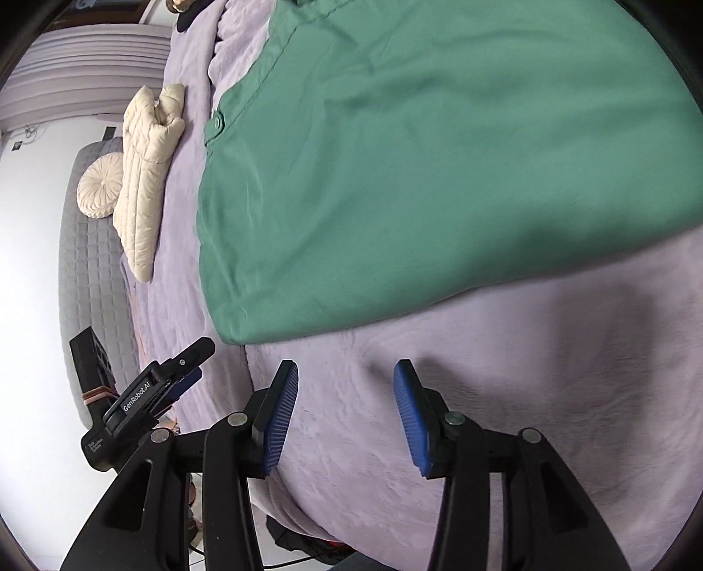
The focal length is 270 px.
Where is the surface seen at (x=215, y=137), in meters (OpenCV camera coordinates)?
(-0.157, -0.197, 0.257)

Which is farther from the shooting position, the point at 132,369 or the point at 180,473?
the point at 132,369

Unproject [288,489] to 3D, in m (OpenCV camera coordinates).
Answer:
(-0.062, 0.208, 0.242)

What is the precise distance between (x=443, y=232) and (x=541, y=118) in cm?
7.6

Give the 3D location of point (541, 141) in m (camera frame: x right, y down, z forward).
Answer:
(0.085, -0.069, 0.079)

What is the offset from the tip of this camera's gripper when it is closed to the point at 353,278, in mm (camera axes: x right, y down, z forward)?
(4, -48, 18)

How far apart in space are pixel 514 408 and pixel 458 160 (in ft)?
0.38

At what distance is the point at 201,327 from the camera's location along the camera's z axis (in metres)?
0.32

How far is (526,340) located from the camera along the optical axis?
0.09 metres

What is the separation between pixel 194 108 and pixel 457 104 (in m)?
0.44

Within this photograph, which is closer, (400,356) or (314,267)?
(400,356)

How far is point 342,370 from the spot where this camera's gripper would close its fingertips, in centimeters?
3.8

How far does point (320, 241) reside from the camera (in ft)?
0.54

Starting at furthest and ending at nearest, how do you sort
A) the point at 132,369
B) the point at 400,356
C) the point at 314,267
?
the point at 132,369
the point at 314,267
the point at 400,356

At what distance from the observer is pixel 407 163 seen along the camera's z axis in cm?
12.0

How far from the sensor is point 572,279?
7.9 cm

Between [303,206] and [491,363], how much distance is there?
14.5 centimetres

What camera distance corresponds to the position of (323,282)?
6.44 inches

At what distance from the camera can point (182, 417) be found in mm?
522

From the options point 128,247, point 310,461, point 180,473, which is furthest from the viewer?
point 128,247

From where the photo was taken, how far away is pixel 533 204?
87 millimetres

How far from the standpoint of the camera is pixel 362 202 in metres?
0.14

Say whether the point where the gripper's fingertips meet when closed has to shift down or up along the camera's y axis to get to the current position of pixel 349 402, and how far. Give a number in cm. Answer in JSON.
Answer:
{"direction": "down", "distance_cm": 3.0}

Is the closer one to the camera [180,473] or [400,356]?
[180,473]

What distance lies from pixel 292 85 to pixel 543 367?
0.25 m

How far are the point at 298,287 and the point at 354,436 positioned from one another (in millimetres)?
109

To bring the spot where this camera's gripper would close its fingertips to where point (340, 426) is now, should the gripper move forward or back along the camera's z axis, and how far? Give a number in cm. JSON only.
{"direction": "forward", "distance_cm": 4.4}
